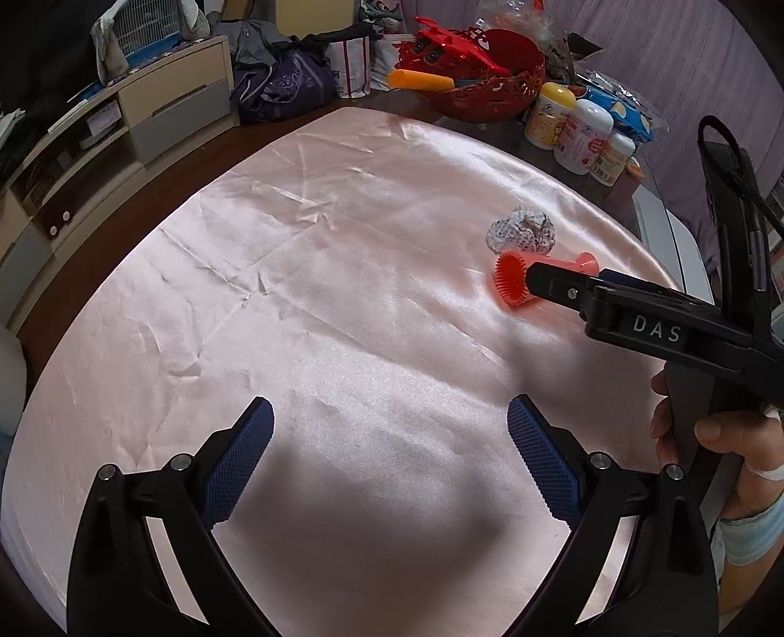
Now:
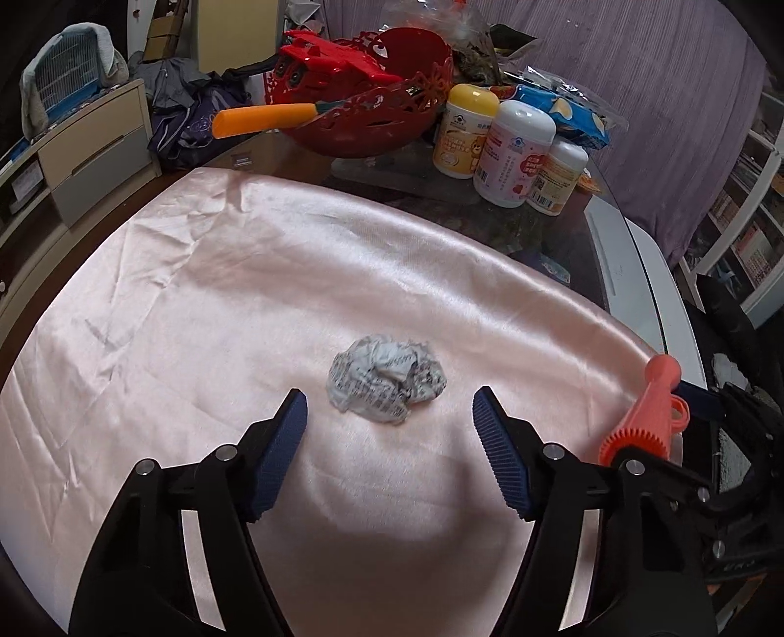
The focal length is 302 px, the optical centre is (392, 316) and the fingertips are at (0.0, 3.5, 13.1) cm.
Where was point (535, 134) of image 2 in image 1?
[599, 125]
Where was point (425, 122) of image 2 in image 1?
[524, 105]
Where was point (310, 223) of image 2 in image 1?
[460, 154]
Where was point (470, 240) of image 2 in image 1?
[560, 182]
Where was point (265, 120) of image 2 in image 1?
[421, 83]
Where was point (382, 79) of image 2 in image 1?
[500, 71]
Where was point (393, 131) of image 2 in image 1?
[499, 108]
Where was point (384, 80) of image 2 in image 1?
[501, 71]
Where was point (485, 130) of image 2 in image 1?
[565, 117]
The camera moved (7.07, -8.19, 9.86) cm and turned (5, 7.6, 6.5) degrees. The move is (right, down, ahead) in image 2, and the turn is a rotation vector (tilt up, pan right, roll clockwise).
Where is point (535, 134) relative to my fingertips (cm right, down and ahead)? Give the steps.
Match in image 1: (599, 125)
Lens distortion: too large to triangulate
Depth by eye: about 20.9 cm
Right of the camera: about 12.6 cm
Down from the camera: about -16.0 cm
Offset = (right, down, depth) - fingertips = (12.6, -16.0, 20.9) - (0.0, 3.5, 13.1) = (12.6, -19.5, 7.8) cm
If I closed now, would that point be between the fingertips? no
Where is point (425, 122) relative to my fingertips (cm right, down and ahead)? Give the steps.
Match in image 1: (524, 105)
Lens distortion: too large to triangulate
Depth by eye: about 25.1 cm
Right of the camera: about 3.2 cm
Down from the camera: about -19.0 cm
Offset = (right, down, depth) - fingertips = (3.2, -19.0, 25.1) - (0.0, 3.5, 13.1) = (3.2, -22.5, 12.0) cm
If I closed now, would that point be between the fingertips? no
